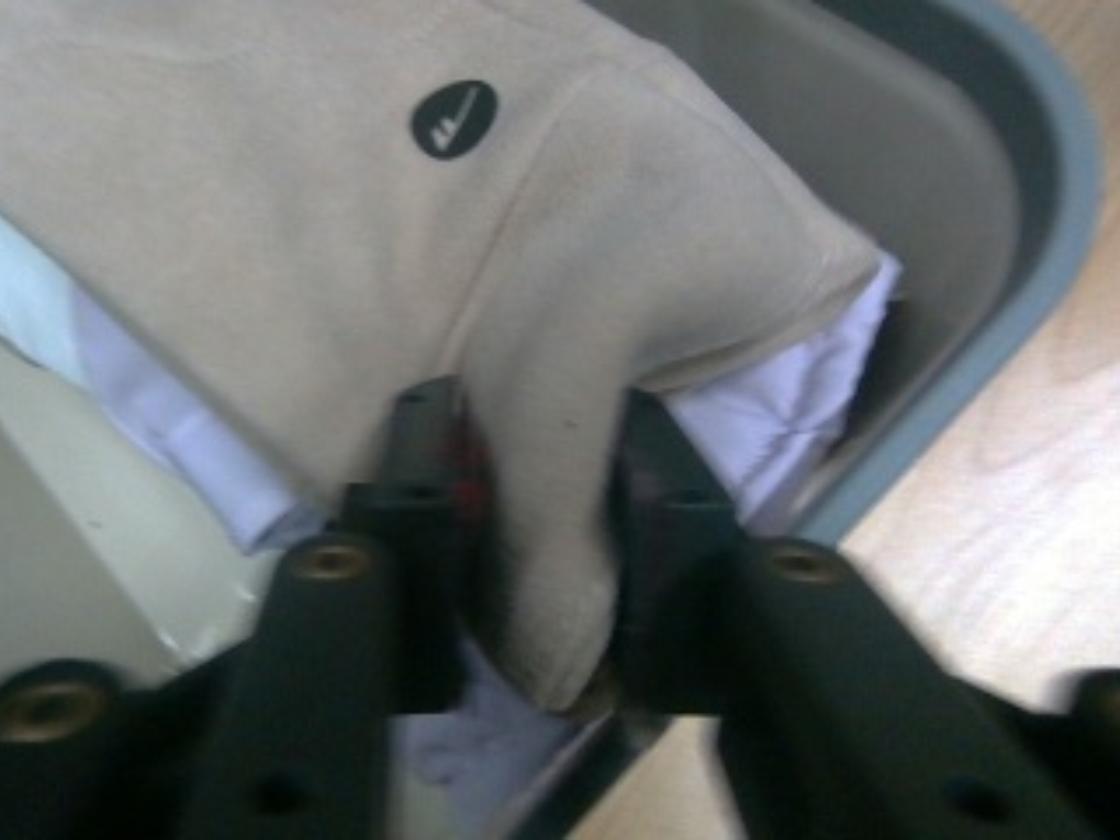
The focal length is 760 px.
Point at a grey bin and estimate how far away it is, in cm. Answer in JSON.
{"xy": [908, 96], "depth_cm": 12.0}
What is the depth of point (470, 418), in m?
0.099
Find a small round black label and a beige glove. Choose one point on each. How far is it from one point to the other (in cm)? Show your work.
Small round black label: at (453, 113), depth ≈ 11.4 cm
Beige glove: at (355, 222), depth ≈ 10.9 cm
Offset in the image plane ≈ 2.3 cm
Depth offset = 11.4 - 10.9 = 0.5 cm
Straight-line distance = sqrt(offset in the image plane^2 + depth offset^2) = sqrt(2.3^2 + 0.5^2) = 2.4 cm
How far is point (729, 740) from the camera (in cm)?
6.9
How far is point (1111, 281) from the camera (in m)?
0.177
